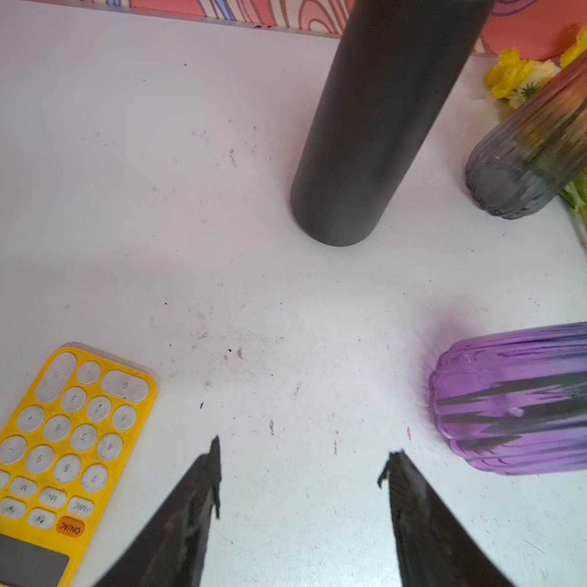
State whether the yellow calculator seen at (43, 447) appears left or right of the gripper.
Left, I think.
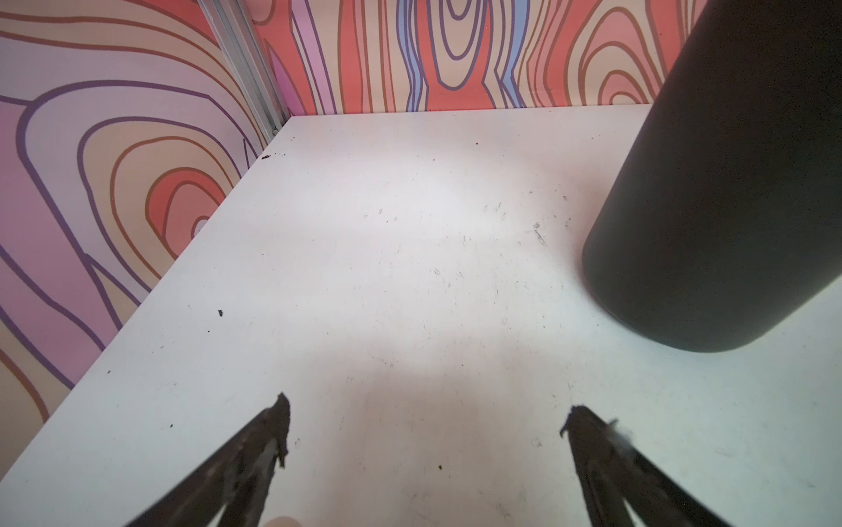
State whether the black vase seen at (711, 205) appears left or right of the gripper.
Right, I think.
